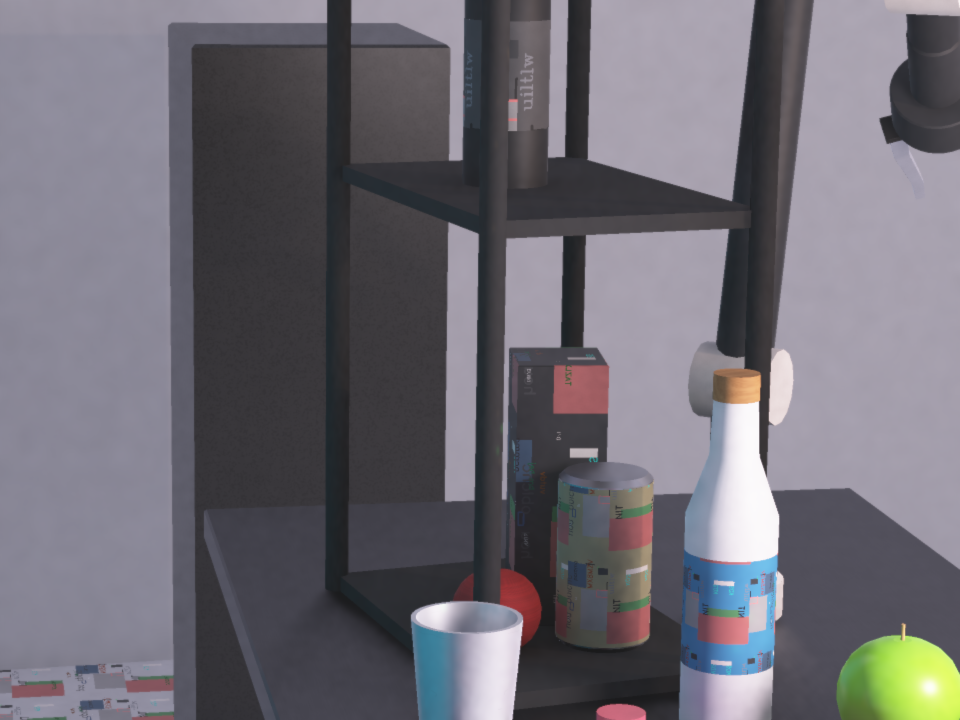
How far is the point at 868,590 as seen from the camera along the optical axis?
1994 mm

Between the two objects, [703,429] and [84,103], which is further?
[703,429]

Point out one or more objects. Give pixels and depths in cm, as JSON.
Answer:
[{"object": "box", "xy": [546, 447], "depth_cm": 182.5}, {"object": "can", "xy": [604, 556], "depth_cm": 177.3}]

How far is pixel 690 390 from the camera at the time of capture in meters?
1.88

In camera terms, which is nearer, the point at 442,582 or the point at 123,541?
the point at 442,582

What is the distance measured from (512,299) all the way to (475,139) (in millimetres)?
2417

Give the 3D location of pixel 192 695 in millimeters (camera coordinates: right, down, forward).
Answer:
(-345, 403, 3110)

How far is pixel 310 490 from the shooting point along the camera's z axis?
3035 millimetres

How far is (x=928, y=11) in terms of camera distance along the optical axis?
1.99 m

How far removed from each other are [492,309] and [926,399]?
2.89 metres

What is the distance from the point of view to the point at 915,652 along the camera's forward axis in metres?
1.60

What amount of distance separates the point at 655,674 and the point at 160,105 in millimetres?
2419

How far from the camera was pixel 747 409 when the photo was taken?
1639 mm

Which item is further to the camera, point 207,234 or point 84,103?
point 84,103

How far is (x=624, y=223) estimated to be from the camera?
1.67 metres

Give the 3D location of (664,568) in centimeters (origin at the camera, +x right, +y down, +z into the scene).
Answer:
(14.6, 16.5, 204.6)

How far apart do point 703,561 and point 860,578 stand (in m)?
0.41

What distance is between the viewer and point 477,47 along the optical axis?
70.09 inches
